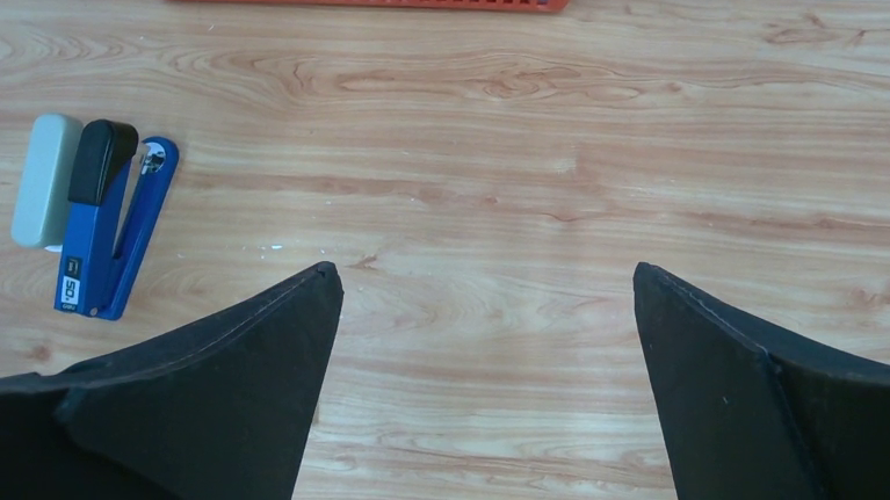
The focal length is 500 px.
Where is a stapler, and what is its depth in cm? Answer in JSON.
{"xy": [80, 157], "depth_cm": 35.7}
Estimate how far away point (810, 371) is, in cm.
6.8
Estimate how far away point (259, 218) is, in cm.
40.6
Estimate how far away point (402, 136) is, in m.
0.419
